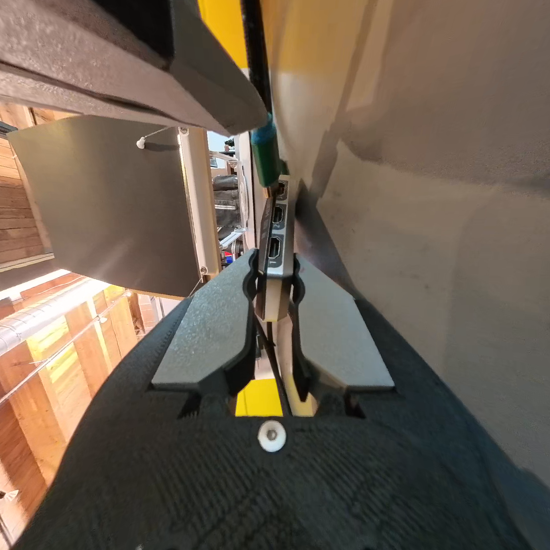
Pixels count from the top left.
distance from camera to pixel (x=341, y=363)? 7.0 centimeters
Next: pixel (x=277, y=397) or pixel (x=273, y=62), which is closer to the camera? Pixel (x=273, y=62)
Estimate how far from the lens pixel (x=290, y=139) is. 17.2 centimeters
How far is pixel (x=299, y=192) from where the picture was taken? 16.7 centimeters
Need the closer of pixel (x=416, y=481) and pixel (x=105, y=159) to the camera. Pixel (x=416, y=481)
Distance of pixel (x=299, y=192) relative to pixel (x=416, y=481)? 15.8 centimeters
